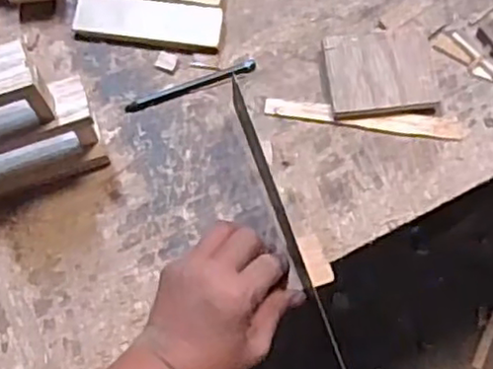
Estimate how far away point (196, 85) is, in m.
0.549
